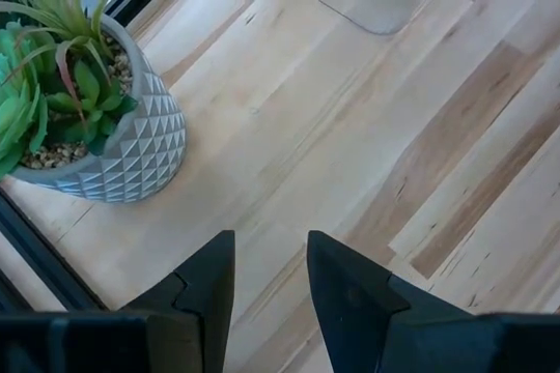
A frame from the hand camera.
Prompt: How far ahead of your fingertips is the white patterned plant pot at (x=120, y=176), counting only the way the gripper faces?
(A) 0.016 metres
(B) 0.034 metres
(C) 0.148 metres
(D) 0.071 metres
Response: (C) 0.148 metres

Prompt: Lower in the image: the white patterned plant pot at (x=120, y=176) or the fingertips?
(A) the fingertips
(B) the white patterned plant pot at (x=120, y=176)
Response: (A) the fingertips

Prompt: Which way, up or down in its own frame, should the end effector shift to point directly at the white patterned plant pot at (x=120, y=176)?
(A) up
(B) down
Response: (B) down

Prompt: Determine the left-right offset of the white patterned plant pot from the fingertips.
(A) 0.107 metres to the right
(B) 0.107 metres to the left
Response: (B) 0.107 metres to the left

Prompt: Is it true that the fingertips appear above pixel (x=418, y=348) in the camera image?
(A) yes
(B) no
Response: (A) yes

